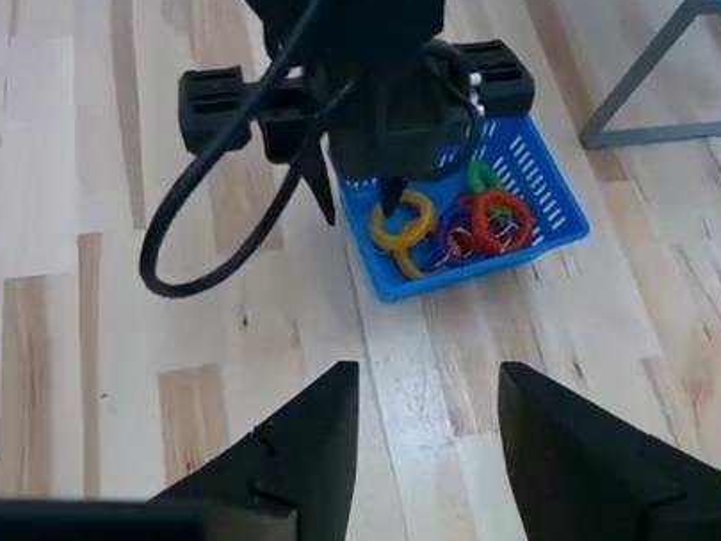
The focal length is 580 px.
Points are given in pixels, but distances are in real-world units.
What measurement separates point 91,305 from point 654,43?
0.415 m

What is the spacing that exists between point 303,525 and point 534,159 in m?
0.376

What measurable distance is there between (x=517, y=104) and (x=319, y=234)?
173 mm

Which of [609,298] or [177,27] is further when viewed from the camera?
[177,27]

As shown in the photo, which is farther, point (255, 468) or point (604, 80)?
point (604, 80)

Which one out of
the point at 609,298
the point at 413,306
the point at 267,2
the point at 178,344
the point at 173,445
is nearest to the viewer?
the point at 267,2

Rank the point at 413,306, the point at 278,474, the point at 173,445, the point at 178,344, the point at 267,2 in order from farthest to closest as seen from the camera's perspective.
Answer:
the point at 413,306 → the point at 178,344 → the point at 173,445 → the point at 267,2 → the point at 278,474

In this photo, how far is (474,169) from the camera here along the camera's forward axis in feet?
1.418

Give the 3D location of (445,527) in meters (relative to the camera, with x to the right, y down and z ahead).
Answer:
(0.052, 0.157, 0.345)

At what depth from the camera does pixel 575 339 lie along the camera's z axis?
1.356ft

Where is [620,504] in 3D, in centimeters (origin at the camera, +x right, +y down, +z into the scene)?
(2.8, 2.6, 6.1)

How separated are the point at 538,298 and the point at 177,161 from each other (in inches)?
11.09

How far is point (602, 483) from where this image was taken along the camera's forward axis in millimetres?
65

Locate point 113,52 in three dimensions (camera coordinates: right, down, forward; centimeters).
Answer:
(-19.0, -16.8, 45.2)

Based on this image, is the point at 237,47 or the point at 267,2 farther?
the point at 237,47

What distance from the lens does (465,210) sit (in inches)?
16.27

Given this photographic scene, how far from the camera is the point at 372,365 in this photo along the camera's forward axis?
381 mm

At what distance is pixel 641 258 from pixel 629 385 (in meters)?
0.107

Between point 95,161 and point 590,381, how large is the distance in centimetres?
38.2

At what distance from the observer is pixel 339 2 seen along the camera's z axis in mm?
178

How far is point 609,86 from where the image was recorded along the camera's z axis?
0.526 meters

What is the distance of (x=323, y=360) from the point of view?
0.377 metres

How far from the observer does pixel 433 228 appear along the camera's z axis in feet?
1.382
